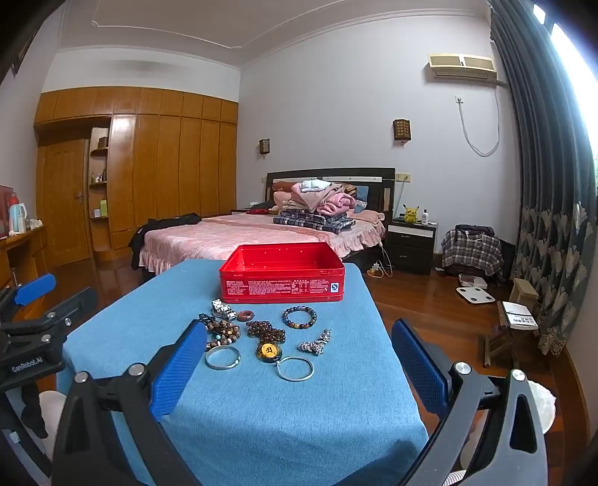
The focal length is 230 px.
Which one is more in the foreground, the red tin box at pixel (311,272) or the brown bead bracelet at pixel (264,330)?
the brown bead bracelet
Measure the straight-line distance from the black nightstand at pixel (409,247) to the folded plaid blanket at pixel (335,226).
roughly 89.4 centimeters
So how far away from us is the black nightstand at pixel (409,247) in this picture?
roughly 199.4 centimeters
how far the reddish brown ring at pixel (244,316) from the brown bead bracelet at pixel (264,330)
roughly 7.7 centimeters
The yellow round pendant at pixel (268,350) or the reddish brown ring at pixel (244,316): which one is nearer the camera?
the yellow round pendant
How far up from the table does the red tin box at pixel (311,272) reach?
roughly 6.5 centimeters
